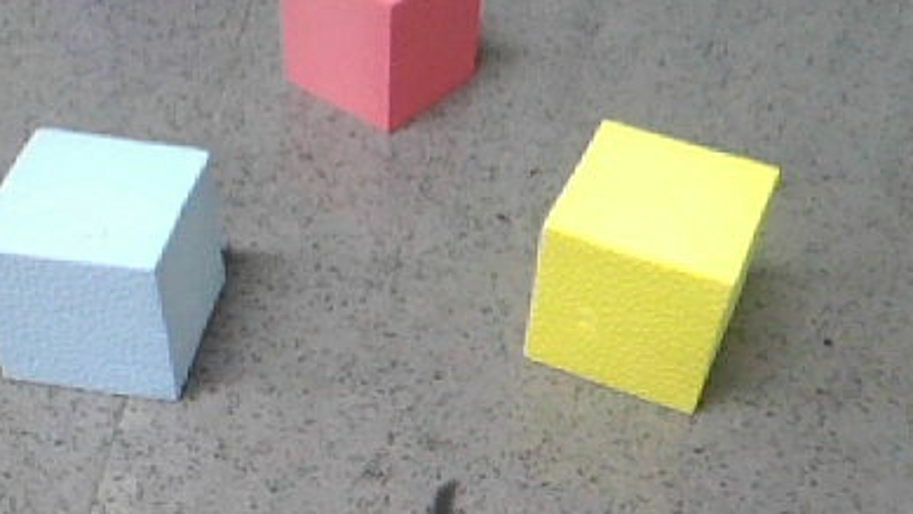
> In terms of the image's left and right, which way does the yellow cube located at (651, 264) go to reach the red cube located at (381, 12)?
Left.
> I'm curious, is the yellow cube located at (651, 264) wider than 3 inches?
No.
